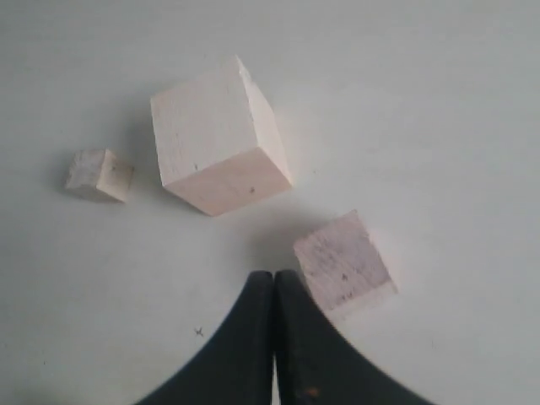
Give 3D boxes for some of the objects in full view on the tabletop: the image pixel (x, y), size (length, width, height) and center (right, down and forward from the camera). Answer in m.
wooden block: [219, 148]; [0.083, 0.080, 0.083]; [-0.034, -0.046, 0.336] m
wooden block: [94, 175]; [0.040, 0.040, 0.042]; [-0.160, -0.023, 0.401] m

